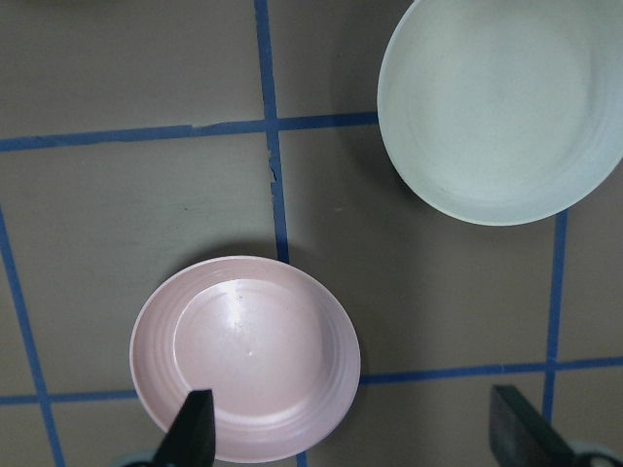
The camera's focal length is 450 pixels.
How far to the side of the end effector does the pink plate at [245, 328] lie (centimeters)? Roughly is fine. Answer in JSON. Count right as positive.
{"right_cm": -8}

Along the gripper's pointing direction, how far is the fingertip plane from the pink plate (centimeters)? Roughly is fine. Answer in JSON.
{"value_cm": 25}

